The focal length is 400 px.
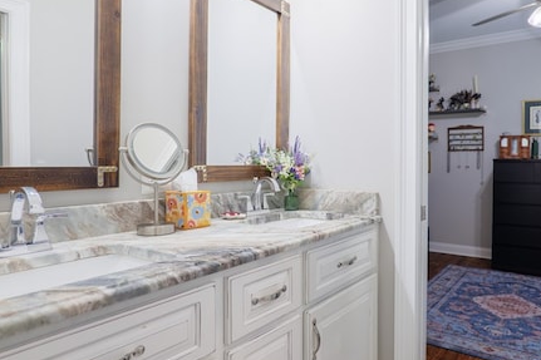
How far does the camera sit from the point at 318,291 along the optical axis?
1.41 m

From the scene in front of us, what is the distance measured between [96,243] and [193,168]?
0.52 metres

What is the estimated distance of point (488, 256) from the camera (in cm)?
437

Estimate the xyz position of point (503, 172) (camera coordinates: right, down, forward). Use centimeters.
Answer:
(240, -8, 383)

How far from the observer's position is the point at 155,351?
90 cm

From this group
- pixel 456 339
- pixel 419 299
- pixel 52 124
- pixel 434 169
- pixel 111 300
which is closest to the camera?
pixel 111 300

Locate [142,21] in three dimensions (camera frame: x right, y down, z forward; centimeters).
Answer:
(-46, -58, 150)

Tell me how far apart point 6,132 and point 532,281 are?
13.3ft

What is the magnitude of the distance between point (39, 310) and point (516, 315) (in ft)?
10.1

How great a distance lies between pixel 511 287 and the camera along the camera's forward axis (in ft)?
11.0

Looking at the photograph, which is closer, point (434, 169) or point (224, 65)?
point (224, 65)

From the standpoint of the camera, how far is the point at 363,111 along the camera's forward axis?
1.83m

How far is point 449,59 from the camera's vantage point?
4.56 meters

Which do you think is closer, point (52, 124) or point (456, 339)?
point (52, 124)

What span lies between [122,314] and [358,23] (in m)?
1.58

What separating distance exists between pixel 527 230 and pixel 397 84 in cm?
300

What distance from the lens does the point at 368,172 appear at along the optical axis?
1830mm

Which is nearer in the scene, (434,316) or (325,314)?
(325,314)

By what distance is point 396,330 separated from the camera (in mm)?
1735

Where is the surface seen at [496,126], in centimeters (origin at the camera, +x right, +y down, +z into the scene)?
(258, -61, 425)

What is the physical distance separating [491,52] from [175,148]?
416 cm

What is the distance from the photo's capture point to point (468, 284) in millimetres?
3489

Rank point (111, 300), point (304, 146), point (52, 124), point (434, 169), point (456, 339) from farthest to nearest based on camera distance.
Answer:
point (434, 169), point (456, 339), point (304, 146), point (52, 124), point (111, 300)
